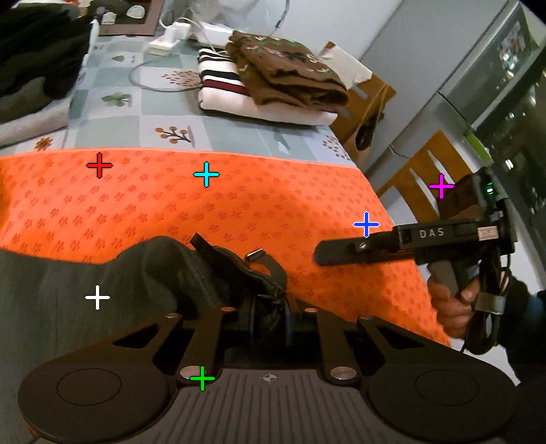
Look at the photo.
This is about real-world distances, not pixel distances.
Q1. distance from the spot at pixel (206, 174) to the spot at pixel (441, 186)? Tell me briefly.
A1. Somewhere around 93.3 centimeters.

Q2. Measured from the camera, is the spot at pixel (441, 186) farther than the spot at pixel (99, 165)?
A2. yep

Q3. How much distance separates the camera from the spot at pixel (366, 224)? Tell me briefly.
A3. Roughly 39.6 centimeters from the viewpoint.

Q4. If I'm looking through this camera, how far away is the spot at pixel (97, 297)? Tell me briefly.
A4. Estimated at 17.4 centimeters.

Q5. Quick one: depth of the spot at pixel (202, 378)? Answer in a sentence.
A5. It's about 5.6 centimeters away.

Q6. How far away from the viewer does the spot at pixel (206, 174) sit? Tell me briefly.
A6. 31.2 centimeters, roughly.

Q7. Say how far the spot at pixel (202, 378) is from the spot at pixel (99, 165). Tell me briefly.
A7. 29.9 centimeters or so.

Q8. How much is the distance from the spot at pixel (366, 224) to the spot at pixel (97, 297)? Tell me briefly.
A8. Around 37.9 centimeters.

